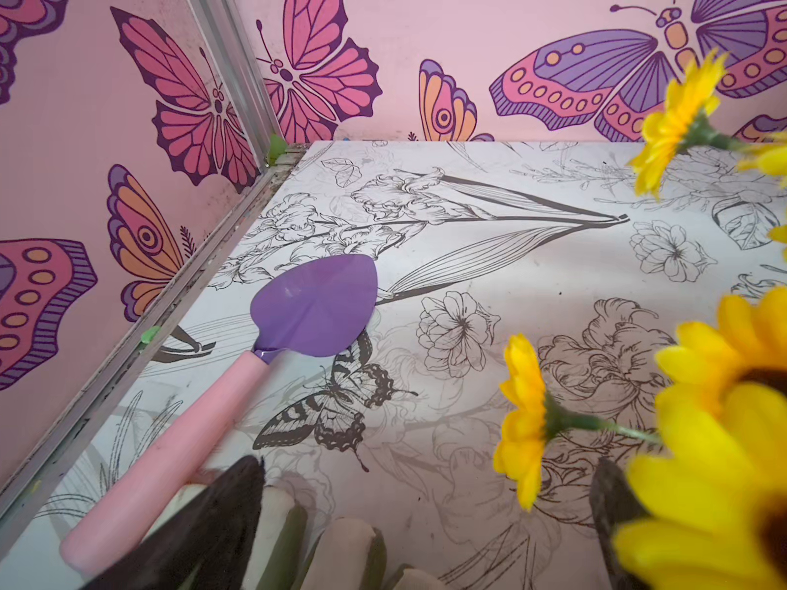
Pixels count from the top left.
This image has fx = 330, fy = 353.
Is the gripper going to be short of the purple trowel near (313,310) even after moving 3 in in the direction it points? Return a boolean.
true
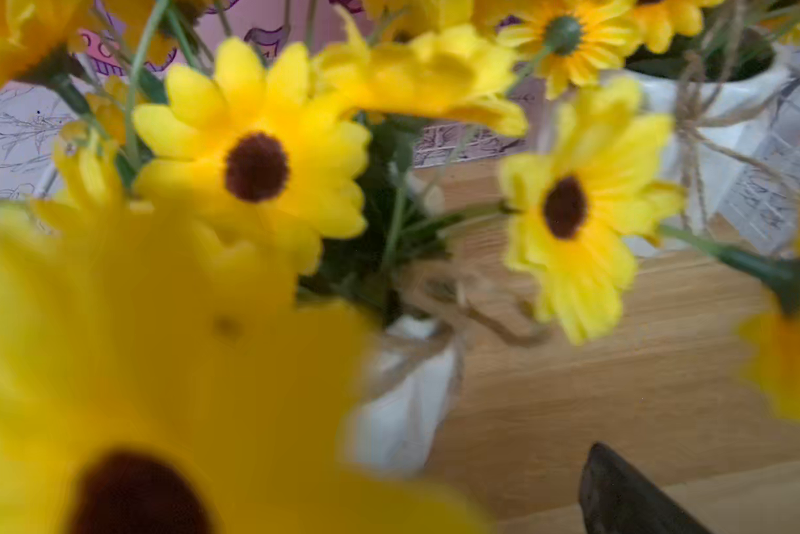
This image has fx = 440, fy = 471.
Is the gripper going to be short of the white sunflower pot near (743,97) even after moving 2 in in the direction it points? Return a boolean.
true
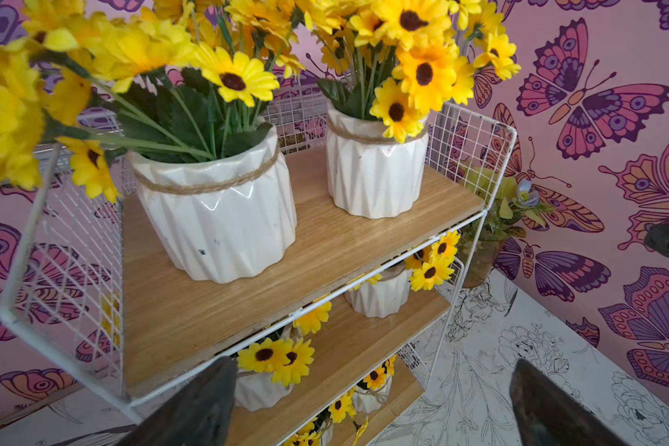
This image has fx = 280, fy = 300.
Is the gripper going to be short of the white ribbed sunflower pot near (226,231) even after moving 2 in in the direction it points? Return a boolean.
true
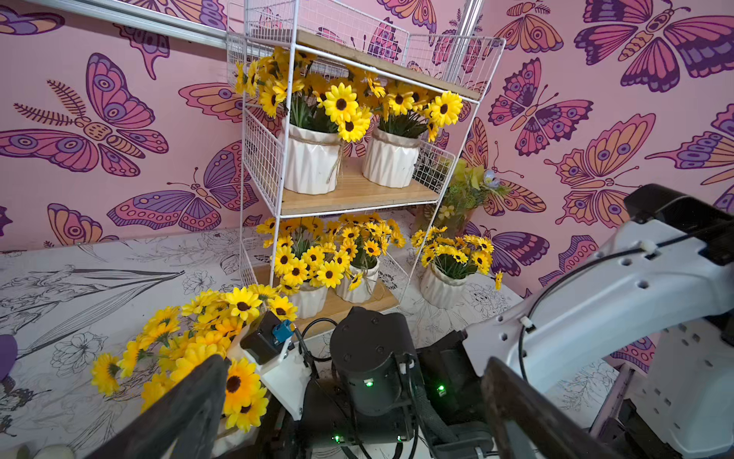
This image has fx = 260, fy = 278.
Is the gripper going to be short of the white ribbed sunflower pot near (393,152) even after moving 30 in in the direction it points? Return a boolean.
false
